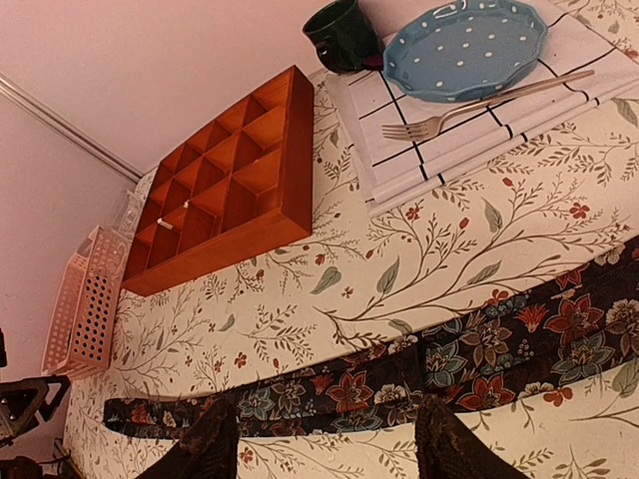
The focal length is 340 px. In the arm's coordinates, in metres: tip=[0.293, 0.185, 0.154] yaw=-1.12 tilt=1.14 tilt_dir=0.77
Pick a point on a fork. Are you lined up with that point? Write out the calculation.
Fork: at (424, 130)
Spot straight below the gripper: (451, 415)
Gap right in the image: about 0.032 m, ignoring height (the point only appears left of the landing spot because of the viewpoint)
Gap up in the image: about 0.251 m
Image right, in the arm's axes = (cos(yaw), sin(yaw)) = (cos(-1.12), sin(-1.12)) = (0.436, -0.900)
Image up, in the arm's axes = (-sin(yaw), cos(yaw)) = (0.900, 0.436)
Move = gap right * image right + gap up * image up = 0.032 * (0.436, -0.900) + 0.251 * (0.900, 0.436) = (0.240, 0.081) m
Goal = tip + move = (0.293, 0.185) + (0.240, 0.081) = (0.533, 0.266) m
Distance to move = sqrt(0.240^2 + 0.081^2) = 0.253 m
Lined up (within 0.02 m)? 0.253 >= 0.02, so no
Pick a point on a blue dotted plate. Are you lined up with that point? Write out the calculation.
Blue dotted plate: at (466, 49)
Spot straight below the gripper: (451, 415)
Gap right in the image: about 0.115 m
Gap up in the image: about 0.342 m
Image right, in the arm's axes = (cos(yaw), sin(yaw)) = (cos(-1.12), sin(-1.12)) = (0.436, -0.900)
Image up, in the arm's axes = (-sin(yaw), cos(yaw)) = (0.900, 0.436)
Move = gap right * image right + gap up * image up = 0.115 * (0.436, -0.900) + 0.342 * (0.900, 0.436) = (0.358, 0.046) m
Goal = tip + move = (0.293, 0.185) + (0.358, 0.046) = (0.651, 0.231) m
Distance to move = sqrt(0.358^2 + 0.046^2) = 0.361 m
Lined up (within 0.02 m)? 0.361 >= 0.02, so no
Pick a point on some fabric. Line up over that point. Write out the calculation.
Fabric: at (497, 127)
Spot straight below the gripper: (451, 415)
Gap right in the image: about 0.096 m
Gap up in the image: about 0.218 m
Image right, in the arm's axes = (cos(yaw), sin(yaw)) = (cos(-1.12), sin(-1.12)) = (0.436, -0.900)
Image up, in the arm's axes = (-sin(yaw), cos(yaw)) = (0.900, 0.436)
Move = gap right * image right + gap up * image up = 0.096 * (0.436, -0.900) + 0.218 * (0.900, 0.436) = (0.238, 0.009) m
Goal = tip + move = (0.293, 0.185) + (0.238, 0.009) = (0.531, 0.194) m
Distance to move = sqrt(0.238^2 + 0.009^2) = 0.238 m
Lined up before the move (within 0.02 m)? 0.238 >= 0.02, so no
